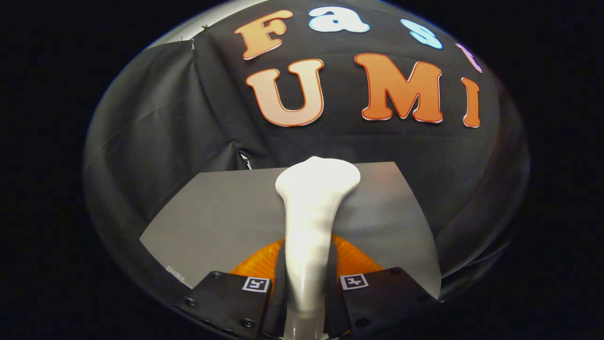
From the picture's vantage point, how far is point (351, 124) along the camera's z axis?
58.8 cm

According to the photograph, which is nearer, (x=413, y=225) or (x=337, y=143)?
(x=413, y=225)

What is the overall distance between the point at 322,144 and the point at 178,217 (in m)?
0.63

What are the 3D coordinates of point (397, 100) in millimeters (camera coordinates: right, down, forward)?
(367, -346, 466)

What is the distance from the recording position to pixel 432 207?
65.0 cm

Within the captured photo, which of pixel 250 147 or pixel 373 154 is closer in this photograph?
pixel 373 154

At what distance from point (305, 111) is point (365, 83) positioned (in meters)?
0.29

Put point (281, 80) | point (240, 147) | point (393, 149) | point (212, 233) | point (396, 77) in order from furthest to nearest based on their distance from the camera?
point (240, 147) > point (393, 149) > point (281, 80) > point (396, 77) > point (212, 233)

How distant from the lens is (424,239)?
0.478ft

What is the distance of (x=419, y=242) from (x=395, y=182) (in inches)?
5.20

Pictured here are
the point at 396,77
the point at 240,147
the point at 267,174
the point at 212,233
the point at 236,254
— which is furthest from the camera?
the point at 240,147

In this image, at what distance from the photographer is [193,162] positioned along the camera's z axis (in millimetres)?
576

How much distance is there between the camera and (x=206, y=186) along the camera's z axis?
0.29m

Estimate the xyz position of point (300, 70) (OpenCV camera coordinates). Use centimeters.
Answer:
(-1.9, -48.4, 47.9)

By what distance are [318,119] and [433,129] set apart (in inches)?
20.86

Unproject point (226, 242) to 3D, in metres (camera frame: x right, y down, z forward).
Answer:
(-0.103, 0.099, 0.166)

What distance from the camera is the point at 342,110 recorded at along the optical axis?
560mm

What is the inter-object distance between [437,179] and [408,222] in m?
0.70

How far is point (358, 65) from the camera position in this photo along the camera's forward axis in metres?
0.41

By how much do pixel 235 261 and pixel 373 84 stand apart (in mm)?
698

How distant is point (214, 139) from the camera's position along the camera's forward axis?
68.2 cm

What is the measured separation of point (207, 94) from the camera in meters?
0.57

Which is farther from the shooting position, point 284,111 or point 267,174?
point 284,111
